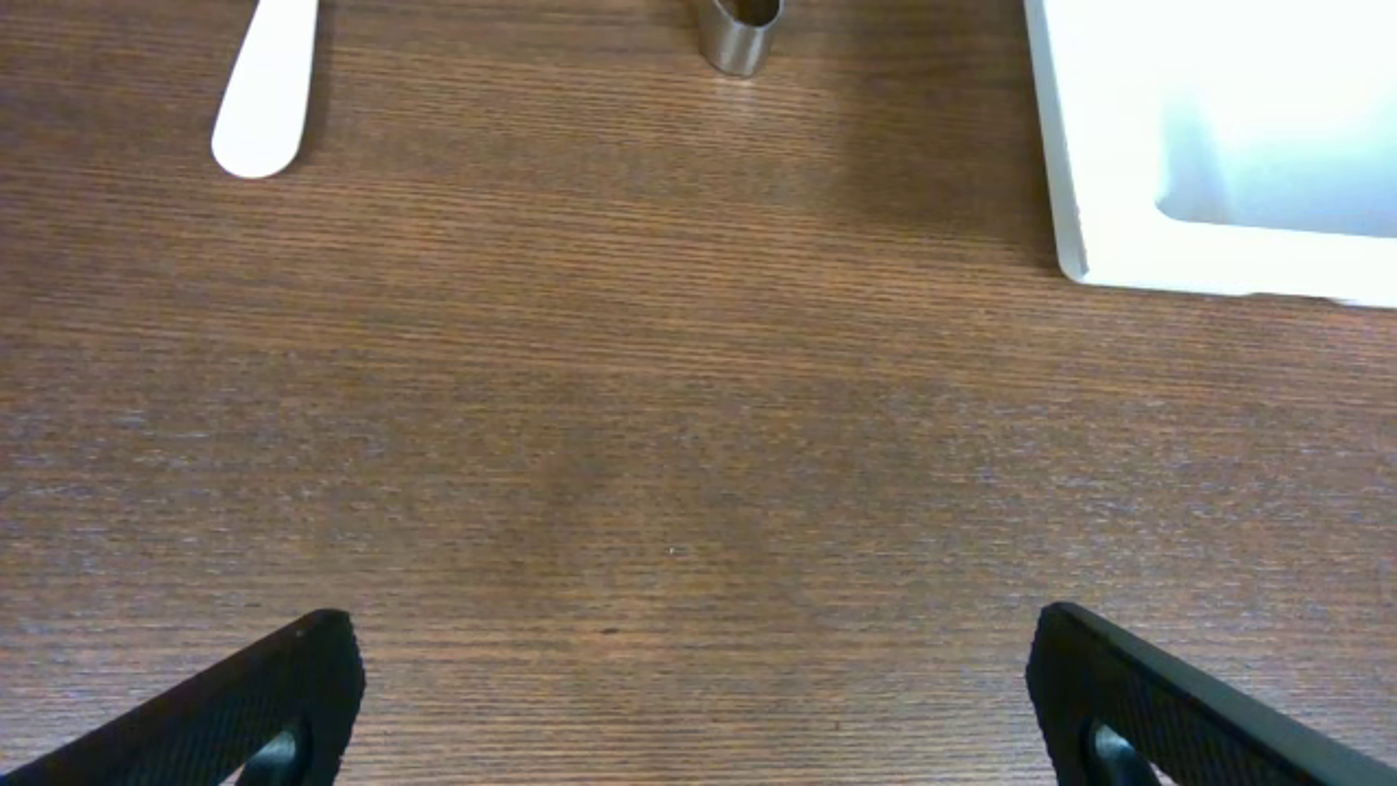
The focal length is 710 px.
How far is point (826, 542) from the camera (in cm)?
17.6
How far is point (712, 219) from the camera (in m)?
0.20
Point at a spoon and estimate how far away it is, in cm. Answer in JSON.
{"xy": [258, 127], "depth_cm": 19.1}
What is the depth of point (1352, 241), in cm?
14.7
